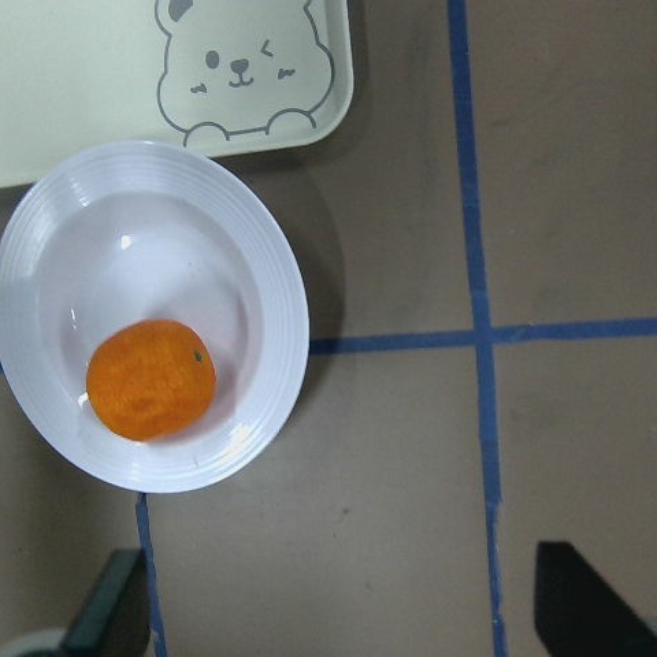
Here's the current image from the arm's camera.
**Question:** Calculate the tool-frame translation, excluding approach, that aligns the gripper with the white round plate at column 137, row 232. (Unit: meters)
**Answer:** 0.11 m to the left, 0.10 m up

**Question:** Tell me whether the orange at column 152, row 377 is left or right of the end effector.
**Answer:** left

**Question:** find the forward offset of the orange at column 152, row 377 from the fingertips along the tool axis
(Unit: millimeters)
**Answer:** 208 mm

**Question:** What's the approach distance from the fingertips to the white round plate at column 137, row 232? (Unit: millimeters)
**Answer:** 266 mm

